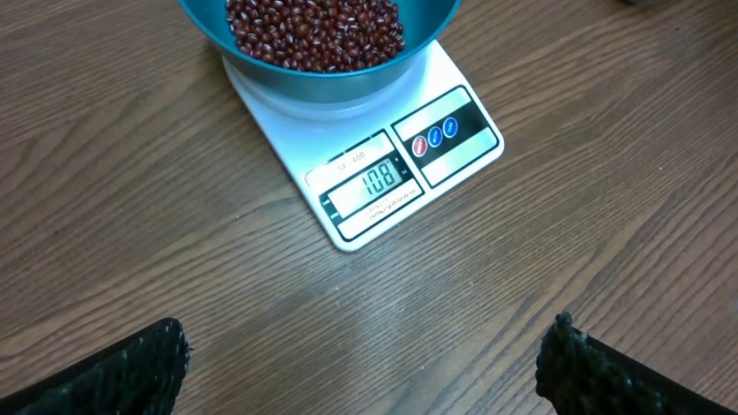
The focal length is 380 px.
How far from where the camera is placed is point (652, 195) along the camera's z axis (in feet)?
1.01

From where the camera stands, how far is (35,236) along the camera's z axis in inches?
9.85

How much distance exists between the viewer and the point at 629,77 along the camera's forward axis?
1.086 feet

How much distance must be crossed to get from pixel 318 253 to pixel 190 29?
0.21m

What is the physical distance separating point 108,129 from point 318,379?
0.771 ft

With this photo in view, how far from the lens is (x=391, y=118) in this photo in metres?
0.27

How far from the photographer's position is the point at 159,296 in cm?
25.0

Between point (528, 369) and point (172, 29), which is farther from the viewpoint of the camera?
point (172, 29)

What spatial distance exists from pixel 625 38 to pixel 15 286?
0.52 meters

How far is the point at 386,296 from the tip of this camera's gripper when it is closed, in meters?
0.17

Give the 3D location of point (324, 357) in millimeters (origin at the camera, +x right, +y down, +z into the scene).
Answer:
(-31, 101, 252)

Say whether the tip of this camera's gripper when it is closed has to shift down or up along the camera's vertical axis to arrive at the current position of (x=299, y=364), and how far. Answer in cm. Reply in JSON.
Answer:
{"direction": "down", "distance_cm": 7.1}

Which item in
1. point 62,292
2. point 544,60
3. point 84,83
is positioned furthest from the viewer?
point 544,60

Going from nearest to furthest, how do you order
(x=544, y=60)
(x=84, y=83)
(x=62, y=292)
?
(x=62, y=292) → (x=84, y=83) → (x=544, y=60)

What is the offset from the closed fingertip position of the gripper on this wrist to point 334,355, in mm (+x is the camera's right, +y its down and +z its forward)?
(-24, 66, 158)

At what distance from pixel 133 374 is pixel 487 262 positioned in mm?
244

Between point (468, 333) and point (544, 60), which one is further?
point (544, 60)

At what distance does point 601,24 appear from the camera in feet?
1.12

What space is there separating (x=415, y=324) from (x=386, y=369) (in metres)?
0.04

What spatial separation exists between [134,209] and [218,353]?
11.7 centimetres

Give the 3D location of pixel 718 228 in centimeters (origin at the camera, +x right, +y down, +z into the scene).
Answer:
(28.8, 1.7, 30.7)

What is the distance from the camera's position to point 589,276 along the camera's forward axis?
0.938 ft

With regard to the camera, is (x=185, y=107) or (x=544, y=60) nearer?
(x=185, y=107)

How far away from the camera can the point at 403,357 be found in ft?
0.84

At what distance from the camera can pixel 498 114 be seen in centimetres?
30.8

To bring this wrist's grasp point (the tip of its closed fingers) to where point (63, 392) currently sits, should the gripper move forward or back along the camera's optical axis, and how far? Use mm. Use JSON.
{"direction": "back", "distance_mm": 35}

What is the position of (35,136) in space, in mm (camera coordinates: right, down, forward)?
(-241, -52, 266)
